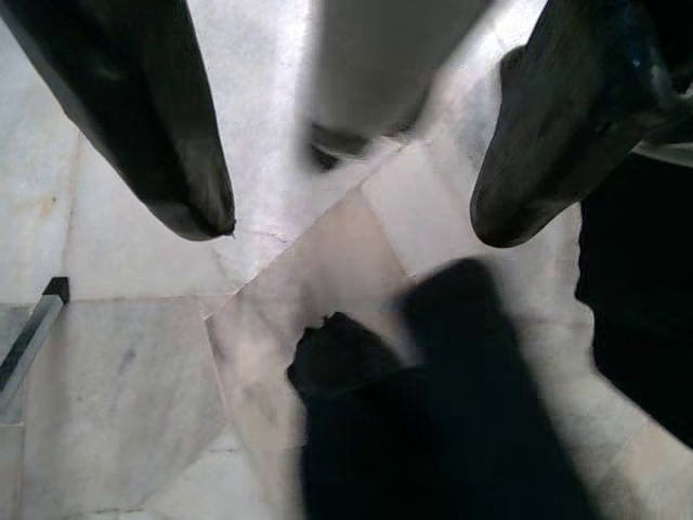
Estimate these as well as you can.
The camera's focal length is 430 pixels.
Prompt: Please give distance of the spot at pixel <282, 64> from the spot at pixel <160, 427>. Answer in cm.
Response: About 53.3 centimeters.

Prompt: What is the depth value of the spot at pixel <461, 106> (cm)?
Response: About 61.7 centimeters.

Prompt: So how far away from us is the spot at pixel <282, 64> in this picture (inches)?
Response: About 22.9 inches.

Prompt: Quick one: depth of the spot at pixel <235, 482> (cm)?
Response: About 62.5 centimeters.

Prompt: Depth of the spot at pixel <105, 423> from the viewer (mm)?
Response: About 595 millimeters.

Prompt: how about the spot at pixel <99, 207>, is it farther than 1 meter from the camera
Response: No.

